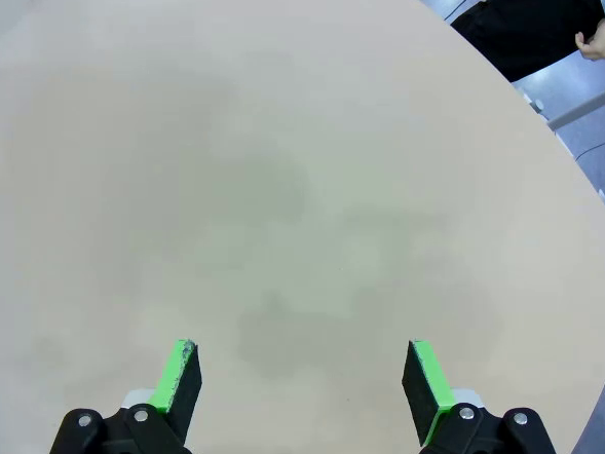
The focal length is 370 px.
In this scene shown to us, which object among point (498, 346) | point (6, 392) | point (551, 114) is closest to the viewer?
point (6, 392)

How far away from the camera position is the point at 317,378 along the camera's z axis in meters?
0.239

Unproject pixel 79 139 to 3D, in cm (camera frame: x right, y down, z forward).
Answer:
(-16.2, -6.5, 23.2)

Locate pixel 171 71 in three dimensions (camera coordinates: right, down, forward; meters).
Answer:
(-0.099, -0.118, 0.253)

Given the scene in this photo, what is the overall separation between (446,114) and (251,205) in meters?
0.184

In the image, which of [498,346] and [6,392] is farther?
[498,346]

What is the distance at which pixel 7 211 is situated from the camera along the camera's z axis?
8.36 inches

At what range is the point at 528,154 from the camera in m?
0.309

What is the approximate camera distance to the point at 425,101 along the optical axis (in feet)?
0.957

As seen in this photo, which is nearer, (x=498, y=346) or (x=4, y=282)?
(x=4, y=282)

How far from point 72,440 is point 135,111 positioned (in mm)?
230

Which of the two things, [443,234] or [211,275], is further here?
[443,234]

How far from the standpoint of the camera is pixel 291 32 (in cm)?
27.8

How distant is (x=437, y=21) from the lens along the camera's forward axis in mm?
314

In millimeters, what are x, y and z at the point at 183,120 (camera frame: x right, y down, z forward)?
(-85, -76, 249)

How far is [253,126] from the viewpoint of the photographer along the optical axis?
25.8 centimetres

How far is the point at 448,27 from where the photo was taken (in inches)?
12.43

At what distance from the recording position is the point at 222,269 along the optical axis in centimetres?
23.8

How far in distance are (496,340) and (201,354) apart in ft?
0.762

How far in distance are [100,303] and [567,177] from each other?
1.435 feet

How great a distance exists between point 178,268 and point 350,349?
12.9cm

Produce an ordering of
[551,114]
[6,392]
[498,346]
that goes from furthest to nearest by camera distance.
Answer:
[551,114], [498,346], [6,392]

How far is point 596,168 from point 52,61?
219.7 centimetres
